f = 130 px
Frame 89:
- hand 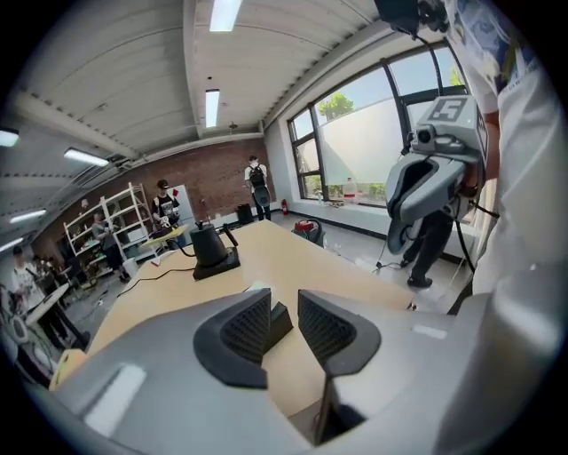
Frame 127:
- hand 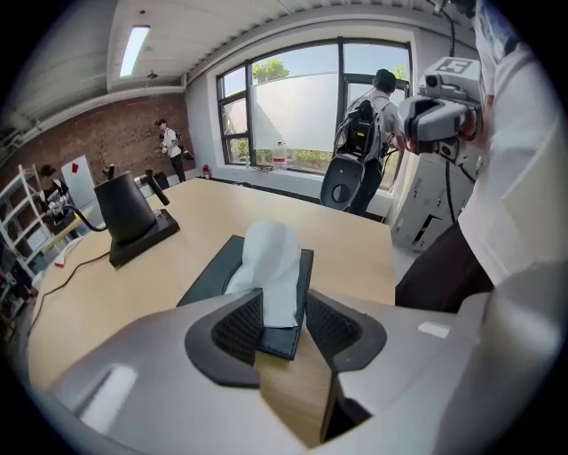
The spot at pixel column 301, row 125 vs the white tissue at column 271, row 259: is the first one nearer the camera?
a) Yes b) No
b
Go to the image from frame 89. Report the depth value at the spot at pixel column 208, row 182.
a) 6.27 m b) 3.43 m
b
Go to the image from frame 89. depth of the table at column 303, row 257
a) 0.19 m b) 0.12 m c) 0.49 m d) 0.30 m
c
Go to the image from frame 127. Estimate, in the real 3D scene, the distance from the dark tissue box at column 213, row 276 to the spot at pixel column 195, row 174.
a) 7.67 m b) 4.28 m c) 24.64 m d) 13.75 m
b
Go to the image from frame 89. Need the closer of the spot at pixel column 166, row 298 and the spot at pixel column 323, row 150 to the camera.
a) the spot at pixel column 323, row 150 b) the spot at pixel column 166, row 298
b
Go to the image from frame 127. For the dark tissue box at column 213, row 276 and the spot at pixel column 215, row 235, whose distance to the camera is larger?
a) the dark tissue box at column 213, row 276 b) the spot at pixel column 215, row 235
b
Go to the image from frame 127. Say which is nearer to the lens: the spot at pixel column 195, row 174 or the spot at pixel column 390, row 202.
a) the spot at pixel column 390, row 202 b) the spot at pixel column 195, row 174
a
